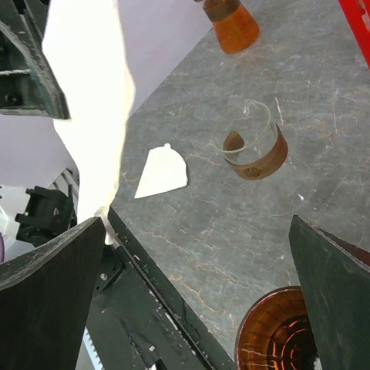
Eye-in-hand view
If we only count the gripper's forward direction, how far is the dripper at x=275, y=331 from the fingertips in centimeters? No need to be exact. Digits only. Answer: 1
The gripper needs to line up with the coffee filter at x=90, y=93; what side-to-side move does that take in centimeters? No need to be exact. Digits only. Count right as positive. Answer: -4
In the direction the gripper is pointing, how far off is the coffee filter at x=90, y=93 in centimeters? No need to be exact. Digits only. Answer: 4
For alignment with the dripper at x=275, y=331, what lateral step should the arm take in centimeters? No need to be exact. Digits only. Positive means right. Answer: 7
